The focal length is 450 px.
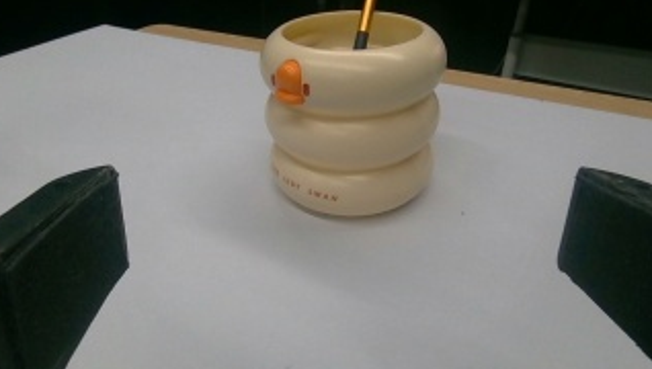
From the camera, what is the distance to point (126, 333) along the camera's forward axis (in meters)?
0.20

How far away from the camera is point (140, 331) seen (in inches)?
7.93

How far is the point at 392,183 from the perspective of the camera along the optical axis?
248mm

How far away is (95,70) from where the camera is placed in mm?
482

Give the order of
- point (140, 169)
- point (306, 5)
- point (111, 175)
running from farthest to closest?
point (306, 5), point (140, 169), point (111, 175)

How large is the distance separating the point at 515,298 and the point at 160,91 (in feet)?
1.20

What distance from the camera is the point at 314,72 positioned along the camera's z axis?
21.1 cm

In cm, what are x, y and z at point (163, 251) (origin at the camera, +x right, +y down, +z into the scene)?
(-9.0, 3.7, 24.4)

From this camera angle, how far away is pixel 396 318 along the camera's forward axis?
0.675 feet

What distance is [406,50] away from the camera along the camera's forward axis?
217mm

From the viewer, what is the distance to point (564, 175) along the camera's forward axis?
0.983 ft

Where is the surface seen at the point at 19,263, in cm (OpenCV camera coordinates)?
(-4.2, 1.1, 5.9)

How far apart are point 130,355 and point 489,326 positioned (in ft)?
0.52

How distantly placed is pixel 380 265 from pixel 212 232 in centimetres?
9.7

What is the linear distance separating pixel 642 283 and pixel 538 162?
0.27m

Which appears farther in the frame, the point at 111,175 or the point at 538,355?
the point at 538,355

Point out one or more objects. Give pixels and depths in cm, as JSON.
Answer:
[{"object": "small orange beak", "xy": [288, 83], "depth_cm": 21.5}]
